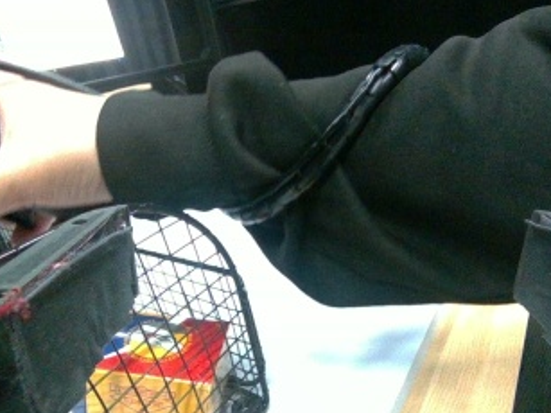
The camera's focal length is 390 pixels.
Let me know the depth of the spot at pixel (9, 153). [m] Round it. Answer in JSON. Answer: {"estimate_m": 0.18}
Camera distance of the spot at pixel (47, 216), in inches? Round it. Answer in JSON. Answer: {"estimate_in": 9}
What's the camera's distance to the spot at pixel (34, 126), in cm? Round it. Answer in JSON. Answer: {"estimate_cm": 18}
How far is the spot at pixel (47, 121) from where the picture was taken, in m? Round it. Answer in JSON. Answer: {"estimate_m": 0.19}
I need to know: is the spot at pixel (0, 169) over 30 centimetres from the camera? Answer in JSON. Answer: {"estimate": false}
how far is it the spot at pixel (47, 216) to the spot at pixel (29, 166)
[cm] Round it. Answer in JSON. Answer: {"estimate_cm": 6}
